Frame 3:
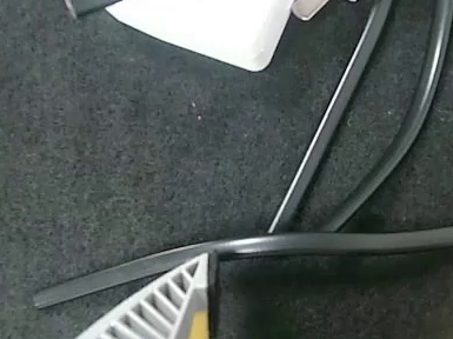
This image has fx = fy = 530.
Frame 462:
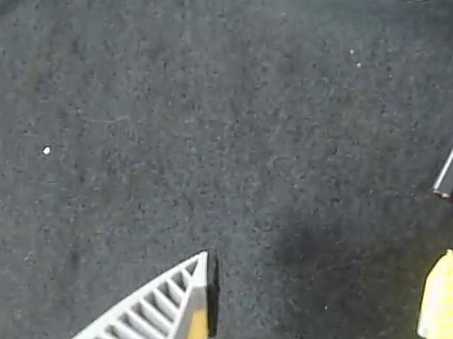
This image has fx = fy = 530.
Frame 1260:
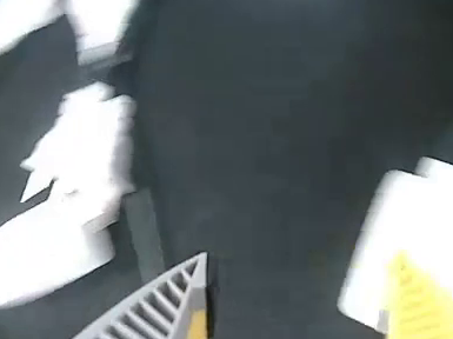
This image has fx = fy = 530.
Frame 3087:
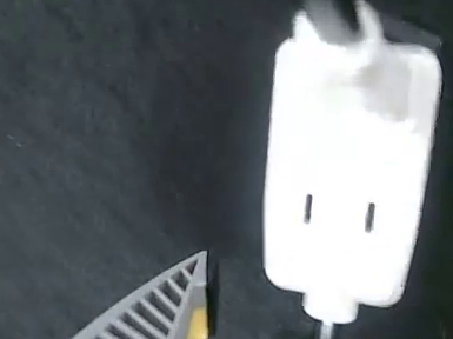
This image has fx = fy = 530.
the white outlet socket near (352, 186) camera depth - 10.6 centimetres
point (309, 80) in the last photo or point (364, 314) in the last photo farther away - Point (364, 314) in the last photo
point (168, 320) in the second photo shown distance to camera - 10.0 centimetres
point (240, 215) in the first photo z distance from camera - 14.0 centimetres
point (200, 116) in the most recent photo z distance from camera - 12.7 centimetres
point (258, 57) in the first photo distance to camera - 13.3 centimetres
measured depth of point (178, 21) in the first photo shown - 12.9 centimetres
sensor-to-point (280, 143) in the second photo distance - 14.2 centimetres
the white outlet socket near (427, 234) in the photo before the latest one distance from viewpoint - 17.0 centimetres
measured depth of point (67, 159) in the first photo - 14.9 centimetres
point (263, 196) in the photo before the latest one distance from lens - 19.8 centimetres
